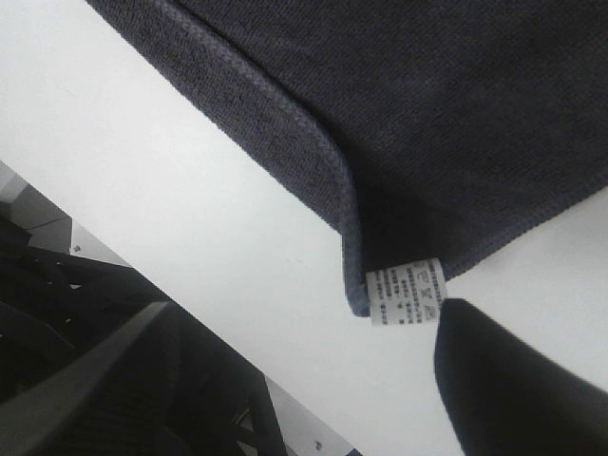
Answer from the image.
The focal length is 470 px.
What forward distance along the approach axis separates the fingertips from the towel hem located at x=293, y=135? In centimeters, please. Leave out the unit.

6.4

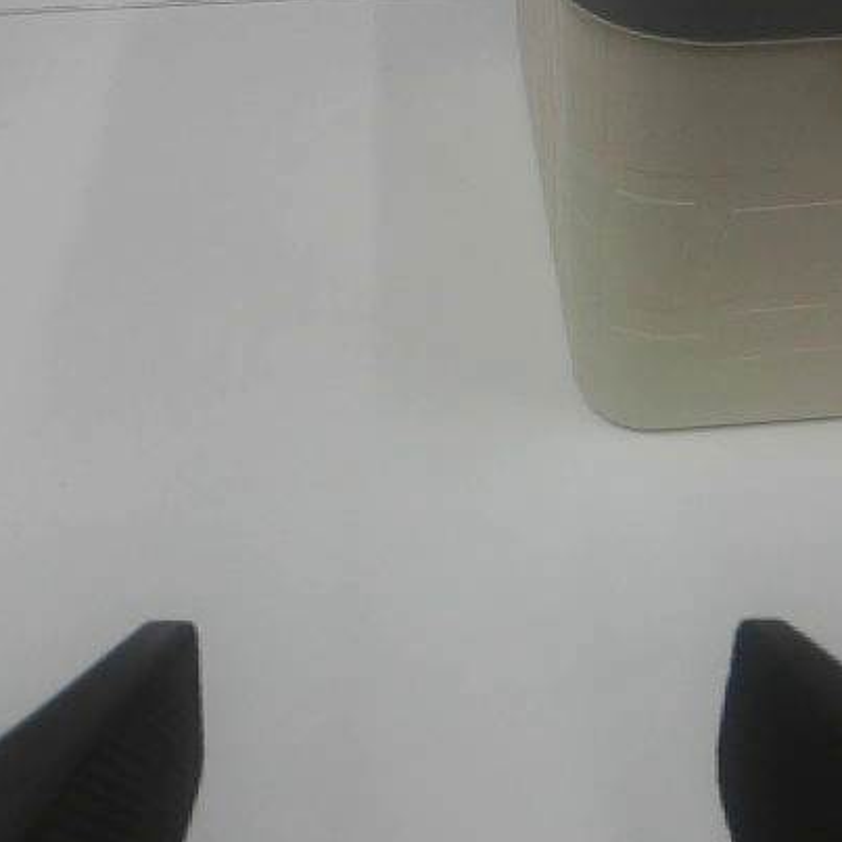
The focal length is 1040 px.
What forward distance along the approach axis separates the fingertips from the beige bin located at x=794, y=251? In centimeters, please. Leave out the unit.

25.9

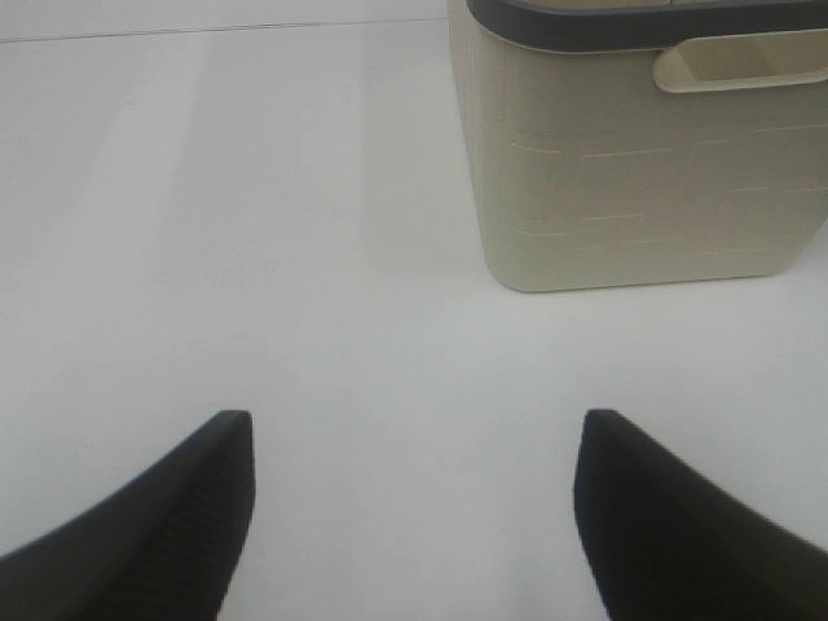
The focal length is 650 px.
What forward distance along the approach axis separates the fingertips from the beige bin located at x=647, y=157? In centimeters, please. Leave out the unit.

24.8

